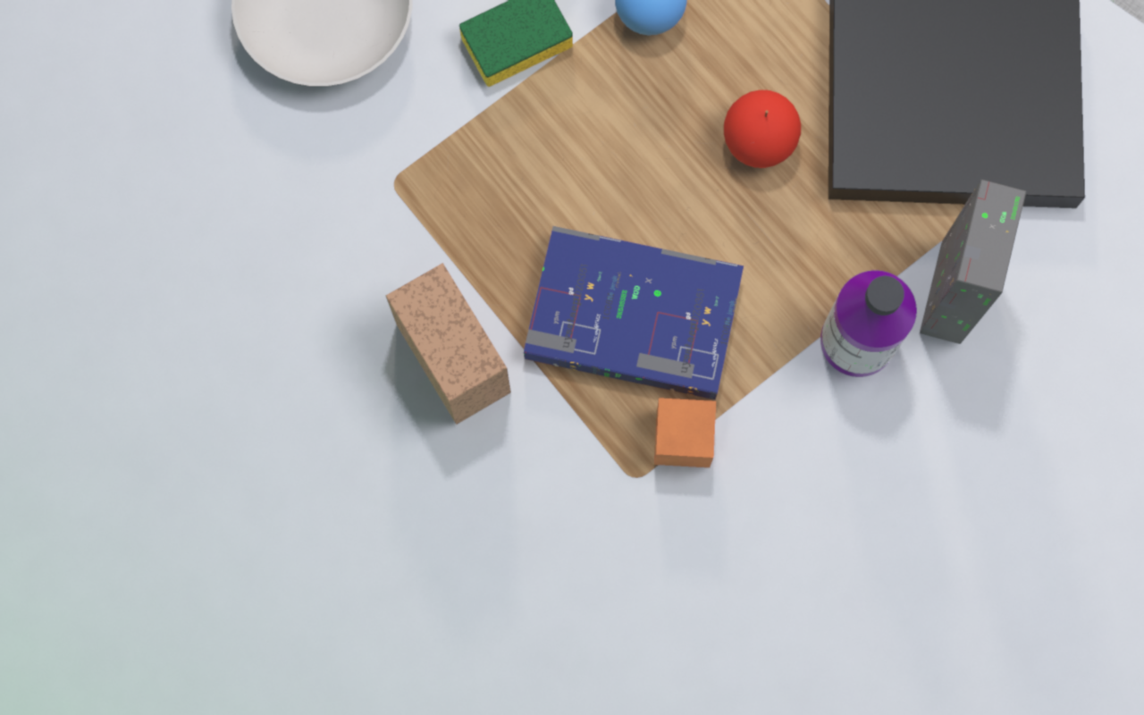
* **depth reading for the sponge at pixel (515, 37):** 168 cm
* **the book at pixel (634, 312) width estimate:** 17 cm
* **real distance the box at pixel (972, 262) to the book at pixel (634, 312):** 31 cm
